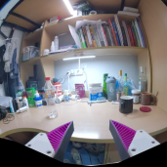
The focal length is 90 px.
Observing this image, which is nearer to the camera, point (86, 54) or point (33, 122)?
point (33, 122)

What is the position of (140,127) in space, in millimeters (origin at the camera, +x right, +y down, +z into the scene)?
(262, 205, 293)

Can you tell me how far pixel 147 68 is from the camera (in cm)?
59.0

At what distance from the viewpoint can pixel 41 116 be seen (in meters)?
0.490

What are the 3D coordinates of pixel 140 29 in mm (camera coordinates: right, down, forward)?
(493, -505, 520)

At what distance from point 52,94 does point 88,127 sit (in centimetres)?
27.5

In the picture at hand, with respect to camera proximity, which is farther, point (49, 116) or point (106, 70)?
point (106, 70)

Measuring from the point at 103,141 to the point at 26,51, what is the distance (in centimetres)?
106.8

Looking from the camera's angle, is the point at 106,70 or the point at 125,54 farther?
the point at 106,70

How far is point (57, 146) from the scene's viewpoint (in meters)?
0.071

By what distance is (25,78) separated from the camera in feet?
3.123

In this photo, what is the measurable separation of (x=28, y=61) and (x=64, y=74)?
51.5cm

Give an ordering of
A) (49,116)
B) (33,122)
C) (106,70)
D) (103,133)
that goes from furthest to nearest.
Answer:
1. (106,70)
2. (49,116)
3. (33,122)
4. (103,133)

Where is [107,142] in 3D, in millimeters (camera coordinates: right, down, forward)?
(95, 243, 276)

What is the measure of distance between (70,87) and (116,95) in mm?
606

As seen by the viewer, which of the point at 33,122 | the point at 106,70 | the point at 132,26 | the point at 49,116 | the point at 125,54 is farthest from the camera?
the point at 106,70

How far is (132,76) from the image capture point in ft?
3.066

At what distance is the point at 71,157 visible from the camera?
34.01 inches

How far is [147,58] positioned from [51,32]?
3.550ft

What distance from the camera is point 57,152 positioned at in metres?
0.061

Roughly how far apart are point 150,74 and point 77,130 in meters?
0.696

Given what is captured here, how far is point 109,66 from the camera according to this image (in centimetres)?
98.9

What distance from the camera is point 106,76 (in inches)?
32.26
